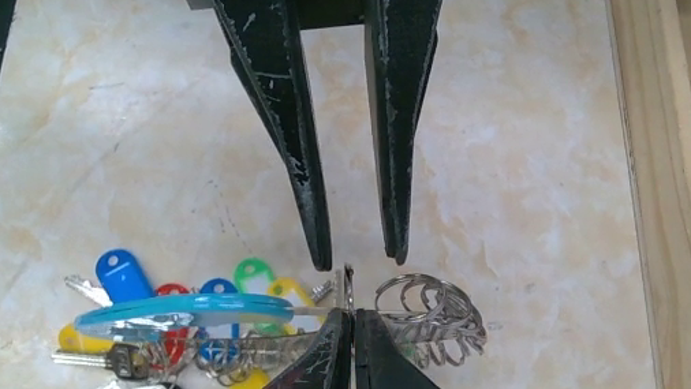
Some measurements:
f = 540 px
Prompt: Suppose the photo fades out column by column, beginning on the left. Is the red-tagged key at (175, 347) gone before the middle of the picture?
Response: yes

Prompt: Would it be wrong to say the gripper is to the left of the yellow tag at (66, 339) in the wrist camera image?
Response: yes

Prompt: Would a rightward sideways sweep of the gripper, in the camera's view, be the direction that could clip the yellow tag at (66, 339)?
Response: no

